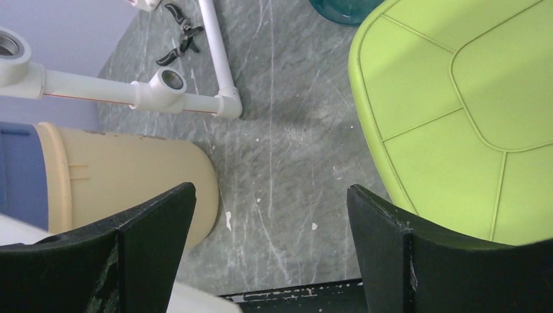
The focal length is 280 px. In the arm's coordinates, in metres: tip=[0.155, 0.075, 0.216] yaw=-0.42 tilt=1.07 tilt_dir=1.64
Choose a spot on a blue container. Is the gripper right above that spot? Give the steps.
Blue container: at (23, 187)
Going straight down, the gripper lands at: (403, 173)
Gap right in the image ≈ -0.297 m
Gap up in the image ≈ -0.012 m
Image right, in the arm's axes = (cos(yaw), sin(yaw)) = (cos(-0.42), sin(-0.42)) = (0.913, -0.408)
Image up, in the arm's axes = (-sin(yaw), cos(yaw)) = (0.408, 0.913)
Move = gap right * image right + gap up * image up = -0.297 * (0.913, -0.408) + (-0.012) * (0.408, 0.913) = (-0.276, 0.110) m
New position = tip + move = (0.155, 0.075) + (-0.276, 0.110) = (-0.121, 0.185) m
Distance to move = sqrt((-0.276)^2 + 0.110^2) = 0.297 m
Lined up (within 0.02 m)? 0.297 >= 0.02, so no
